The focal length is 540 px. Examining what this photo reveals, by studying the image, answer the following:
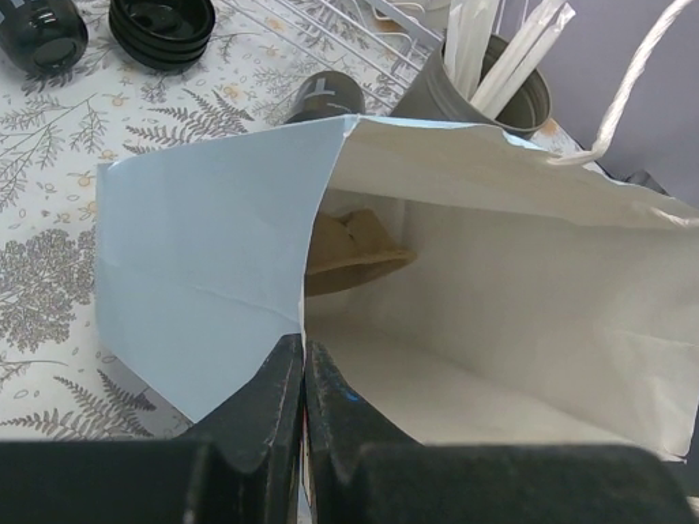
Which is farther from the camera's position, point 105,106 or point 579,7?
point 579,7

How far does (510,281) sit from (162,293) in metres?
0.182

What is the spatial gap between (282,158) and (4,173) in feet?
1.142

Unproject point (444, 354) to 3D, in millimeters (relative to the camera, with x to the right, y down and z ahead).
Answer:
(57, 56, 325)

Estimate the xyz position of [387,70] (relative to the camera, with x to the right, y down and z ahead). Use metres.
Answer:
(0.043, -0.221, 0.630)

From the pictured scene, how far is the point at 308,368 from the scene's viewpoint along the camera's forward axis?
11.7cm

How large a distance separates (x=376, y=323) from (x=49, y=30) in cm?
33.7

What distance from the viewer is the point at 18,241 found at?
37.4 cm

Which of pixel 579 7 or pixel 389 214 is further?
pixel 579 7

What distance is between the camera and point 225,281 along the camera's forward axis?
0.169m

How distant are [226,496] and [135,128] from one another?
0.472m

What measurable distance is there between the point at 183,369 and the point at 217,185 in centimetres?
7.1

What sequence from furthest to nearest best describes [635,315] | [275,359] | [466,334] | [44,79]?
[44,79], [466,334], [635,315], [275,359]

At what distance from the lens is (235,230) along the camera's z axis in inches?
6.47

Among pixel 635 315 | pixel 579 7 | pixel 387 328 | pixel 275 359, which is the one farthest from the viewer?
pixel 579 7

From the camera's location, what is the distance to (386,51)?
643 millimetres

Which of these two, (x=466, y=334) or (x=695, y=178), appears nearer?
(x=466, y=334)

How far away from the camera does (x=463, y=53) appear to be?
42.8 centimetres

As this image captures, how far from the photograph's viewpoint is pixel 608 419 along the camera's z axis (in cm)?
26.9

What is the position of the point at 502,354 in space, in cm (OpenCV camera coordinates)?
(8.4, 5.2, 30.1)

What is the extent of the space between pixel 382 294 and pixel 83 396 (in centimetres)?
21.6

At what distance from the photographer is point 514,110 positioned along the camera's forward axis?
0.483m

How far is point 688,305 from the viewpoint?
249mm
